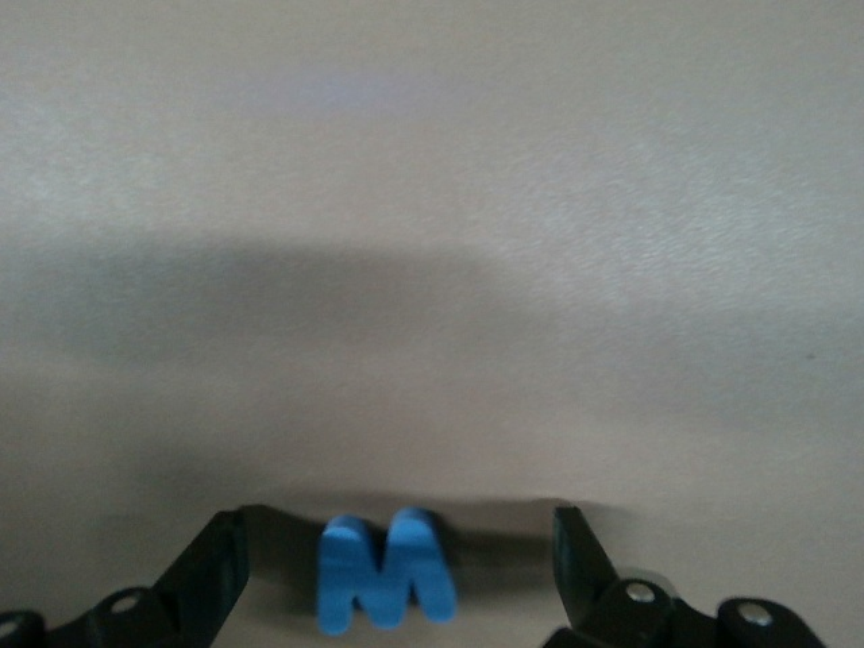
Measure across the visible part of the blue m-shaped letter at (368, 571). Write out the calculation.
True span ≈ 3.4 cm
Edge pixels: (319, 577), (445, 563)
Apparent span = √((445 − 319)² + (577 − 563)²) = 127 px
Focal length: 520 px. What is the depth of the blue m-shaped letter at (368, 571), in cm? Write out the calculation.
Distance from the camera = focal length × true span ÷ apparent span = 520 × 3.4 ÷ 127 = 13.9 cm
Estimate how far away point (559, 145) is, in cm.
13.6
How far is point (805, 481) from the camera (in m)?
0.145
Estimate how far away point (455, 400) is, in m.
0.143
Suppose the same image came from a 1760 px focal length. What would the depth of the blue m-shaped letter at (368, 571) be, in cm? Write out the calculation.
Distance from the camera = focal length × true span ÷ apparent span = 1760 × 3.4 ÷ 127 = 47.1 cm
